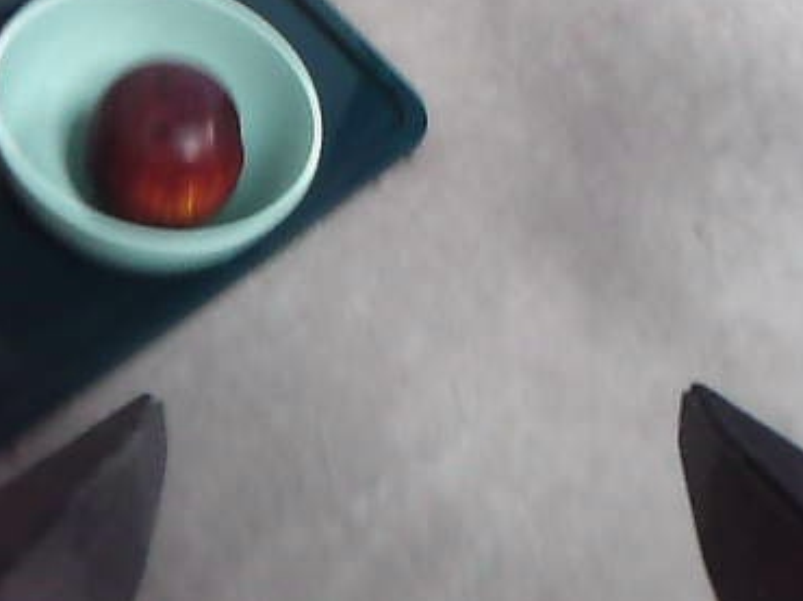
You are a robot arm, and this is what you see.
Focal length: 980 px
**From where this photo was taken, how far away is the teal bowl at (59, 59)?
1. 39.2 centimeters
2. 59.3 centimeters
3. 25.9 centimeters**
1

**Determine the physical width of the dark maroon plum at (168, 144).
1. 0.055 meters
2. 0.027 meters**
1

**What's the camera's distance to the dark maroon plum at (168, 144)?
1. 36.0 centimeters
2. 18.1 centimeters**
1

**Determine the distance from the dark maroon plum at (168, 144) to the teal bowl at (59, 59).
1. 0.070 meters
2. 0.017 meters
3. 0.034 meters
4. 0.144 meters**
1

